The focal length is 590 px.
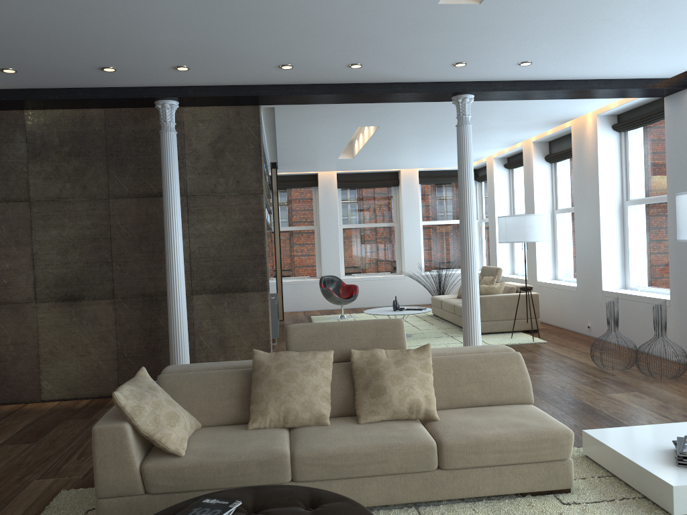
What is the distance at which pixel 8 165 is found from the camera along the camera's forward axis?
230 inches

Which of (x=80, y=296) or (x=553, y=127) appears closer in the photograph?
(x=80, y=296)

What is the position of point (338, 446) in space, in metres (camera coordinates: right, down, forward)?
(-0.03, 1.01, 3.17)

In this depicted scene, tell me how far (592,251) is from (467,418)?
5.43 m

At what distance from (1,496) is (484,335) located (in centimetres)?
652

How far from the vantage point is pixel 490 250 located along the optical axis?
39.9 feet

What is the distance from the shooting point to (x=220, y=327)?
6.09 m

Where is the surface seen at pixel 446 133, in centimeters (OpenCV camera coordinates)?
(151, -182, 870)

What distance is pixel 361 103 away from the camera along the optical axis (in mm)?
6607

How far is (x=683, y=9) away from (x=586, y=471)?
3.23 meters

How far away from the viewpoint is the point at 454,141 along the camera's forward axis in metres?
9.47

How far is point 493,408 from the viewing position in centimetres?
371

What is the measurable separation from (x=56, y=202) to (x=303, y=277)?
7648 mm

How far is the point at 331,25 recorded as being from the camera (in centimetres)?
420

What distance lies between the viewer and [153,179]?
599 cm

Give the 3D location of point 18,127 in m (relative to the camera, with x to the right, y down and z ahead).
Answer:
(-3.20, -1.28, 5.85)

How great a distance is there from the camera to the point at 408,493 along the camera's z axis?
3.19m

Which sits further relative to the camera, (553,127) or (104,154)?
(553,127)

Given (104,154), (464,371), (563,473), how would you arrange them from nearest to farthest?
(563,473)
(464,371)
(104,154)

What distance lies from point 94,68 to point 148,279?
2084 mm

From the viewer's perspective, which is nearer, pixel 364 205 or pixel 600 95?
pixel 600 95

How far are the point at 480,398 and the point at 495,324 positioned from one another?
5.16 m

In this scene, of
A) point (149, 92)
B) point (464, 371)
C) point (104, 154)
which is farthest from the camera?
point (104, 154)
